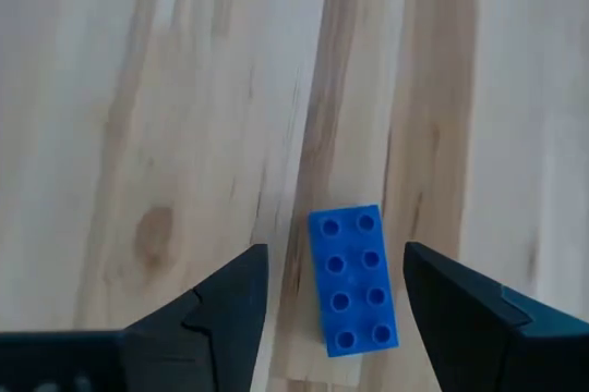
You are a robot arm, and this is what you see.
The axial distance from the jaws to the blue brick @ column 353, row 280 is 40 millimetres.
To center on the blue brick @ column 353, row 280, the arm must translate right.
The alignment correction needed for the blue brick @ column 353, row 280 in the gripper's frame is 11 millimetres to the right and 36 millimetres down.
